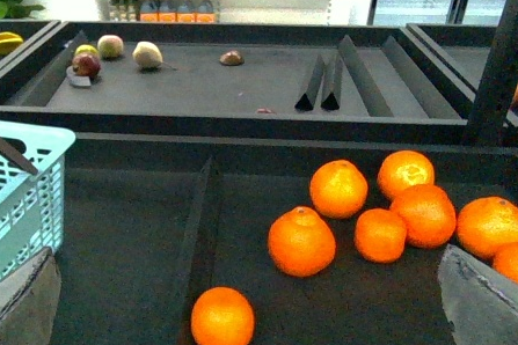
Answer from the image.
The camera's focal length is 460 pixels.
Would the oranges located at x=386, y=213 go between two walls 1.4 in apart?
nope
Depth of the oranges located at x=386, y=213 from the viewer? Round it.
0.69 m
